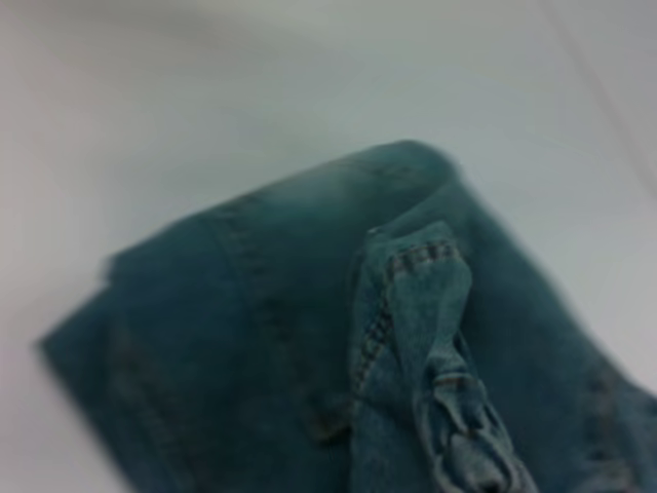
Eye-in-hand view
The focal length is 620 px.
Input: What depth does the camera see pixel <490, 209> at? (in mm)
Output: 399
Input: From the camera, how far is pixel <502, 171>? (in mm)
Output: 425
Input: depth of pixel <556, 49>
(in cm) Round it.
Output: 55
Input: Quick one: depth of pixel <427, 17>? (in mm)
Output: 509
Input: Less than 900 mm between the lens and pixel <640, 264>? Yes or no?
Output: Yes
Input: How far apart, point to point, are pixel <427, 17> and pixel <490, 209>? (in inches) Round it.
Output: 8
